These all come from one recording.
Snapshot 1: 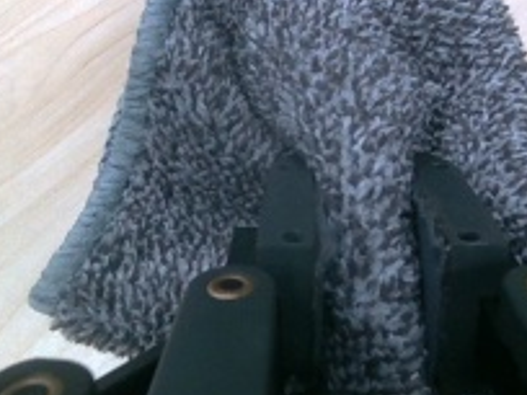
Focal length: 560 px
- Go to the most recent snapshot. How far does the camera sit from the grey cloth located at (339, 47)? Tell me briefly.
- About 9.2 centimeters.
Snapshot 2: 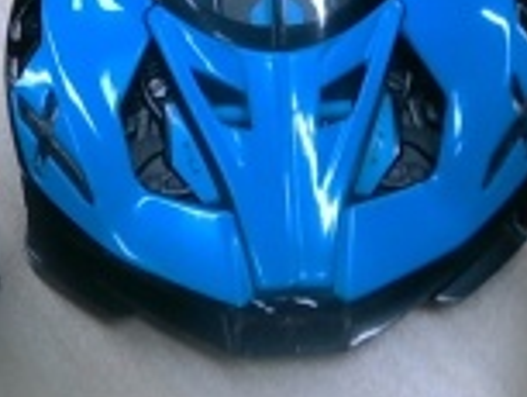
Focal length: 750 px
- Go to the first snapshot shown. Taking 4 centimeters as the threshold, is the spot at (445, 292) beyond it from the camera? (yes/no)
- Yes
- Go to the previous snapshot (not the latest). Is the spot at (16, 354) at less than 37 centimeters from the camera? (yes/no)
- Yes
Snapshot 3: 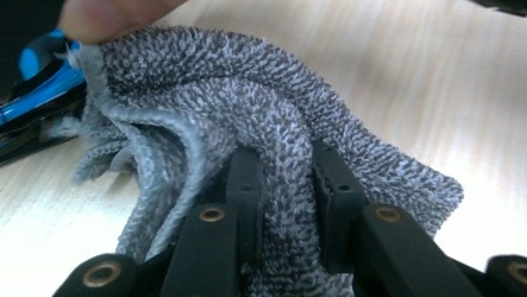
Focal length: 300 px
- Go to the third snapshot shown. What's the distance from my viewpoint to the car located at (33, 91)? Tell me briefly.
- Roughly 10.3 centimeters.
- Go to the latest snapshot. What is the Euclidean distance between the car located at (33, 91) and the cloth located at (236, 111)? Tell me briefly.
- Just about 7.5 centimeters.
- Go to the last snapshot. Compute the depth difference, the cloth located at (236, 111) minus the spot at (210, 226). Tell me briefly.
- 2.5 centimeters farther.
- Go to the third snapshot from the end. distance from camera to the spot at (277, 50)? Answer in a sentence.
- That's 9.6 centimeters.
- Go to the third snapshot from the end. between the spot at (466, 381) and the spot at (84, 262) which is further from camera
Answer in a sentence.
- The spot at (84, 262) is deeper.
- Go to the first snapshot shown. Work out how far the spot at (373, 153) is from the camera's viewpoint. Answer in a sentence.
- It's roughly 8.5 centimeters from the lens.
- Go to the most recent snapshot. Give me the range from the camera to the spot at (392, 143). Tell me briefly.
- 15.2 centimeters from the camera.
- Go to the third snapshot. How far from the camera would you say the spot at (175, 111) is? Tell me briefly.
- Roughly 8.3 centimeters.
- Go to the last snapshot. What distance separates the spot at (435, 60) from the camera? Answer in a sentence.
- It's roughly 17.5 centimeters from the lens.
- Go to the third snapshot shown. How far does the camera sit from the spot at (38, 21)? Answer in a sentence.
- That's 5.5 centimeters.
